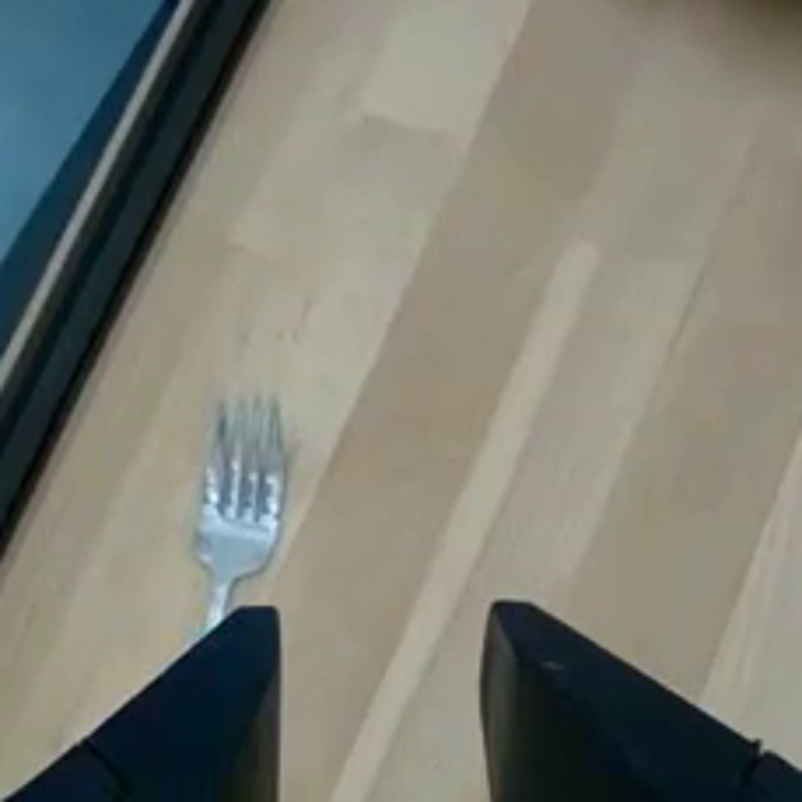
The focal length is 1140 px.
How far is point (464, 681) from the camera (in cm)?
36.8
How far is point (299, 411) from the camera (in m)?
0.41
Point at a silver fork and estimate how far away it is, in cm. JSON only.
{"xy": [243, 488], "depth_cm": 40.0}
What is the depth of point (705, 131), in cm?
39.8
